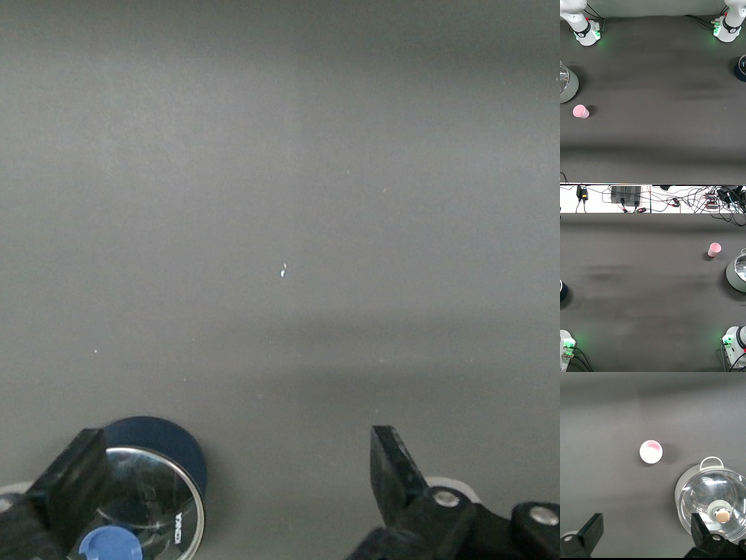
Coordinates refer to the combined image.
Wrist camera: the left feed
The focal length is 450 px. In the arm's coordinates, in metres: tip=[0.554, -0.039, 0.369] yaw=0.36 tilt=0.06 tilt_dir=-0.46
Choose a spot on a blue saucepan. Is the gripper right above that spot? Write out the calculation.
Blue saucepan: pixel (154, 489)
Going straight down, the gripper lands at: (248, 298)
Offset right in the image ≈ -0.103 m
Offset up in the image ≈ -0.190 m
Image right, in the arm's axes = (cos(yaw), sin(yaw)) = (cos(0.36), sin(0.36)) = (0.936, 0.352)
Image up, in the arm's axes = (-sin(yaw), cos(yaw)) = (-0.352, 0.936)
Move = offset right × image right + offset up × image up = -0.103 × (0.936, 0.352) + (-0.190) × (-0.352, 0.936) = (-0.030, -0.214) m
New position = tip + move = (0.554, -0.039) + (-0.030, -0.214) = (0.524, -0.253) m
Distance to move = √((-0.030)² + (-0.214)²) = 0.216 m
Lined up (within 0.02 m)? 0.216 ≥ 0.02, so no
